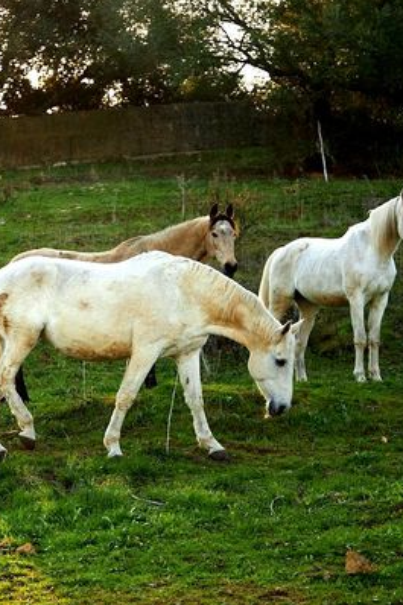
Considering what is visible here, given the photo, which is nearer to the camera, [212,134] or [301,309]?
[301,309]

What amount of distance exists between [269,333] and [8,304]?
232 centimetres

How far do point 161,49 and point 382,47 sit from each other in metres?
6.22

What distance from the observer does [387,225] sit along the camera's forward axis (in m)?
14.6

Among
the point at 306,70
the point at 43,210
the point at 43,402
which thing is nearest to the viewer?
the point at 43,402

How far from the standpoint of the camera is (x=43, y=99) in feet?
128

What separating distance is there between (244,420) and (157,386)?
1501 mm

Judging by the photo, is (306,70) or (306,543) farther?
(306,70)

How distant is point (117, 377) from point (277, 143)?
17374 millimetres

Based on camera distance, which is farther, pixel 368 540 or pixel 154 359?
pixel 154 359

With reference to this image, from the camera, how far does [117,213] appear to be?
911 inches

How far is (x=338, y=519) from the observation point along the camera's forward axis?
29.3 feet

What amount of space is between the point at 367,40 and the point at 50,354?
15.2m

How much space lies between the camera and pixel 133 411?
41.6 feet

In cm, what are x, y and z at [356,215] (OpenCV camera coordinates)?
(272, -153, 2279)

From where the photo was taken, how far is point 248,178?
2867 centimetres

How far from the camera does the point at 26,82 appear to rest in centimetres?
3910

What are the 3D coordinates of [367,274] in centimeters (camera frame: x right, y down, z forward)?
(186, -32, 1458)

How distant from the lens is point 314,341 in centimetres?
1668

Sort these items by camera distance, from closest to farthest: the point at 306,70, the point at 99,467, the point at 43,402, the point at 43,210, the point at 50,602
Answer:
1. the point at 50,602
2. the point at 99,467
3. the point at 43,402
4. the point at 43,210
5. the point at 306,70

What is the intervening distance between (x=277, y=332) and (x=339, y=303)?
4.00 m

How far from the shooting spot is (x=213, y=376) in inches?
580

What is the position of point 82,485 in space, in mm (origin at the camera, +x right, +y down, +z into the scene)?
(-916, 1416, 9954)
